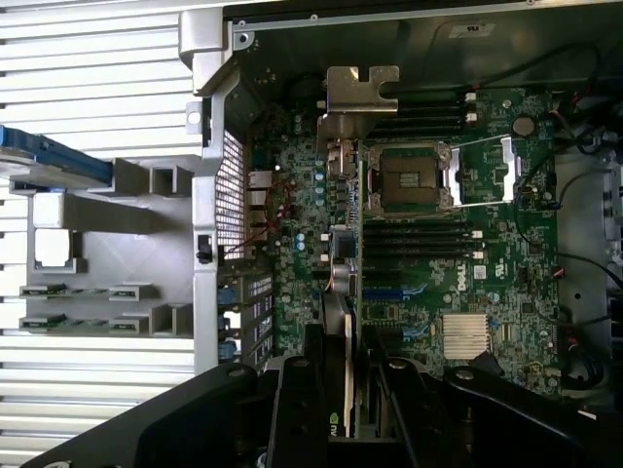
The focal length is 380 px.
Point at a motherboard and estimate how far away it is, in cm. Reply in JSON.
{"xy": [455, 292], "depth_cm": 38.2}
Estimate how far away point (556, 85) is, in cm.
37.0
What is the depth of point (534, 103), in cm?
37.6
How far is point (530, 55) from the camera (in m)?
0.317
